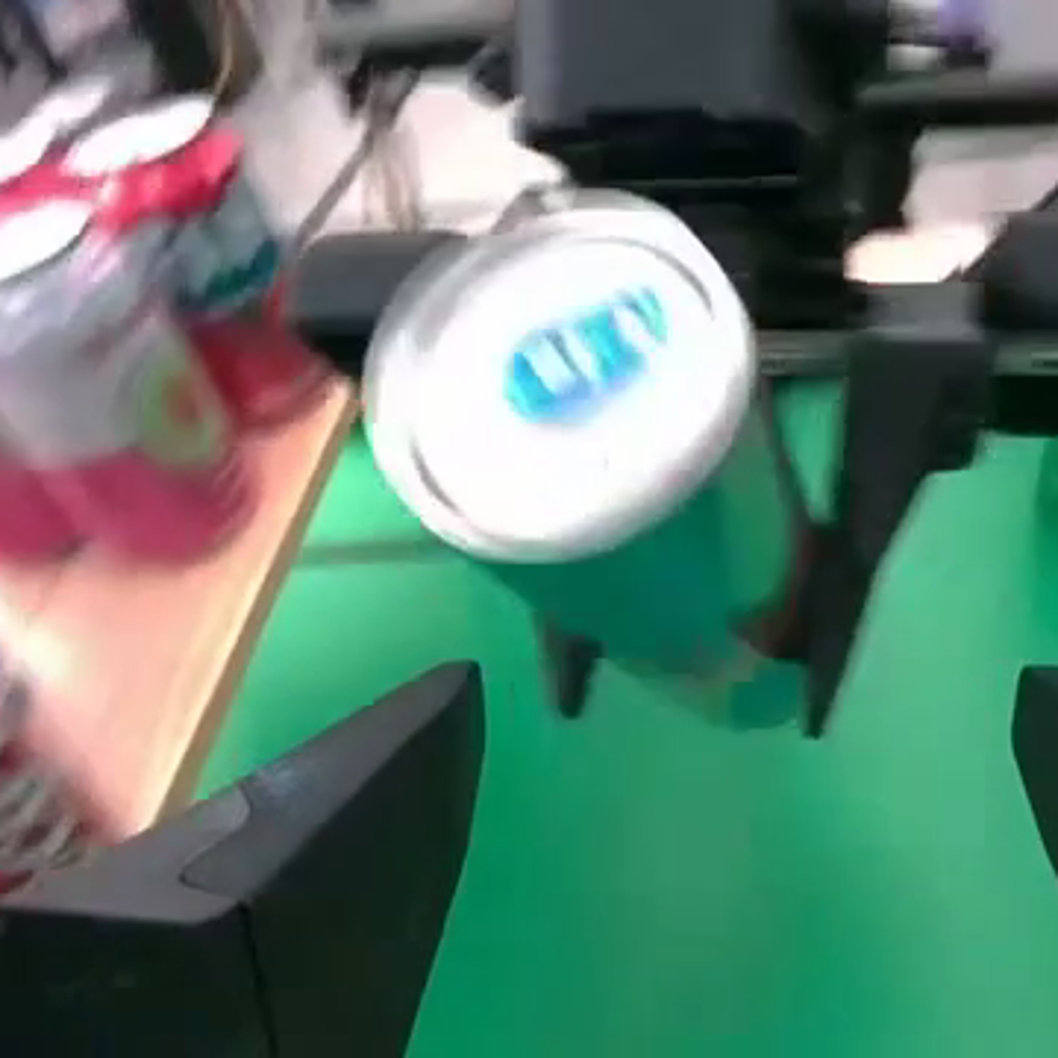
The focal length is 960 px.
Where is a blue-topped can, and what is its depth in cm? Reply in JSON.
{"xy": [580, 456], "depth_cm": 11.8}
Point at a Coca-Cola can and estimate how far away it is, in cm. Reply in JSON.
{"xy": [57, 339], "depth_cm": 29.7}
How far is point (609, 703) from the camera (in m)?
0.47
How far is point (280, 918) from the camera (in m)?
0.06
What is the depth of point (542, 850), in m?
0.42
